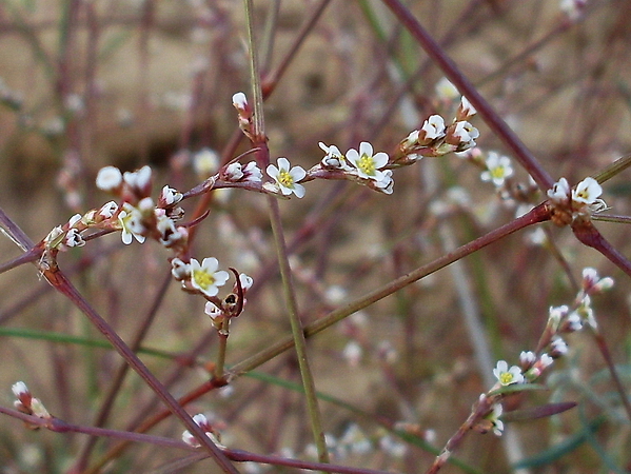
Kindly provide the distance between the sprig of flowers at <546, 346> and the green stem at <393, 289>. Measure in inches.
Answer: 1.2 in
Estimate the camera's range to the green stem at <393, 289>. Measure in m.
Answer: 0.141 m
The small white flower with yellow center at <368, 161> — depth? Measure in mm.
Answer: 140 mm
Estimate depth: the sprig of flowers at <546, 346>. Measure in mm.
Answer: 158 mm
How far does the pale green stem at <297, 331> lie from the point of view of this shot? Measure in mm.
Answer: 147 mm
